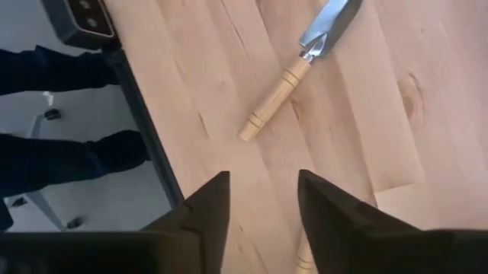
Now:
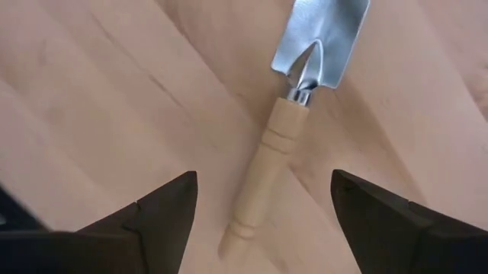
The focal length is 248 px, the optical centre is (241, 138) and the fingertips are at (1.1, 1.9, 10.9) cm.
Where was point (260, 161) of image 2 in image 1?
[277, 85]
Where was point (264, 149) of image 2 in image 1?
[281, 79]
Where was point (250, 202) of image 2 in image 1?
[265, 105]
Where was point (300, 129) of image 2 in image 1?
[303, 75]
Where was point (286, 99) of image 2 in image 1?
[300, 57]
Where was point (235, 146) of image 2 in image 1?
[266, 78]
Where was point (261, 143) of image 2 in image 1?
[281, 77]
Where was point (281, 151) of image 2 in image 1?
[290, 83]
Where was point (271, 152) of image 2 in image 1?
[284, 81]
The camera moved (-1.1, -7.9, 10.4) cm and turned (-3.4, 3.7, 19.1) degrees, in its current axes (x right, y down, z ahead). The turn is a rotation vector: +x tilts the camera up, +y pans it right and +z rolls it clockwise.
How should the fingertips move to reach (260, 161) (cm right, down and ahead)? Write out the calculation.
Match in image 1: (277, 85)
Lens distortion: small
Corrected for the turn = (277, 85) rotated by (3.4, -3.7, -19.1) degrees = (240, 64)
Shift in y = 64 - 161 = -97 px
Pixels from centre = 64 - 138 = -74 px
Depth = (focal length · move down - pixels from centre · move ahead) / shift = (248 · (-7.9) - (-74) · 10.4) / (-97) = (-1959.2 - (-769.6)) / (-97) = -1189.6 / (-97) = 12.3 cm
Right of the camera = (x - centre x) · depth / focal length = (260 - 241) · 12.3 / 248 = 0.9 cm
Down from the camera = (y - centre y) · depth / focal length = (161 - 138) · 12.3 / 248 = 1.1 cm
From the fingertips = (right, down, depth) - fingertips = (0.9, 1.1, 12.3) - (1.1, 1.9, 10.9) = (-0.2, -0.8, 1.4) cm
Would the fingertips close on that exact spot? no
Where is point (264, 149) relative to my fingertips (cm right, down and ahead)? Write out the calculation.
Match in image 1: (281, 79)
Lens distortion: small
Corrected for the turn = (281, 79) rotated by (3.4, -3.7, -19.1) degrees = (241, 56)
Shift in y = 56 - 149 = -93 px
Pixels from centre = 56 - 138 = -82 px
Depth = (focal length · move down - pixels from centre · move ahead) / shift = (248 · (-7.9) - (-82) · 10.4) / (-93) = (-1959.2 - (-852.8)) / (-93) = -1106.4 / (-93) = 11.9 cm
Right of the camera = (x - centre x) · depth / focal length = (264 - 241) · 11.9 / 248 = 1.1 cm
Down from the camera = (y - centre y) · depth / focal length = (149 - 138) · 11.9 / 248 = 0.5 cm
From the fingertips = (right, down, depth) - fingertips = (1.1, 0.5, 11.9) - (1.1, 1.9, 10.9) = (0.0, -1.4, 1.0) cm
Would the fingertips close on that exact spot? maybe
